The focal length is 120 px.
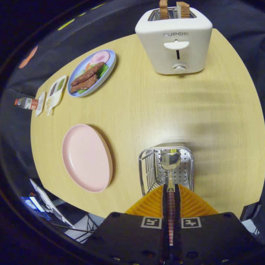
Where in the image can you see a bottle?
[26,103]

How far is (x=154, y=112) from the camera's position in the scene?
26.2 cm

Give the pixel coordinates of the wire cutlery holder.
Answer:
(148,169)

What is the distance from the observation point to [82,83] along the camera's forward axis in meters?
0.32

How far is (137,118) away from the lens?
277 mm

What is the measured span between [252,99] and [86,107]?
0.47m

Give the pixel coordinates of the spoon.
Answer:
[170, 161]

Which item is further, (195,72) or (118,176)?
(118,176)

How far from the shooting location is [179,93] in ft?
0.79

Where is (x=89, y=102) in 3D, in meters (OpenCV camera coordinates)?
(-0.145, -0.105, 0.348)

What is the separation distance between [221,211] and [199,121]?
0.928 ft

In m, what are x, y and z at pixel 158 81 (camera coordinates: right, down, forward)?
(0.053, -0.145, 0.264)

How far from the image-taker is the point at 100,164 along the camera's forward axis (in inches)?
12.22

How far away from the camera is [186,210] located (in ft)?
0.23

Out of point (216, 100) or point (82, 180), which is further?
point (82, 180)

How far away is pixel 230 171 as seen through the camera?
0.594 ft

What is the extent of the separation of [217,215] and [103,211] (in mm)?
410

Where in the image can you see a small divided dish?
[56, 92]

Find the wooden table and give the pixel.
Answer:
(176, 110)

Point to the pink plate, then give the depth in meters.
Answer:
(86,157), 0.334 meters

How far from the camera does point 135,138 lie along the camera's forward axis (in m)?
0.28

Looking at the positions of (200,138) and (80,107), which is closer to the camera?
(200,138)

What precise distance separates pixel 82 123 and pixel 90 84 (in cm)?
13.0
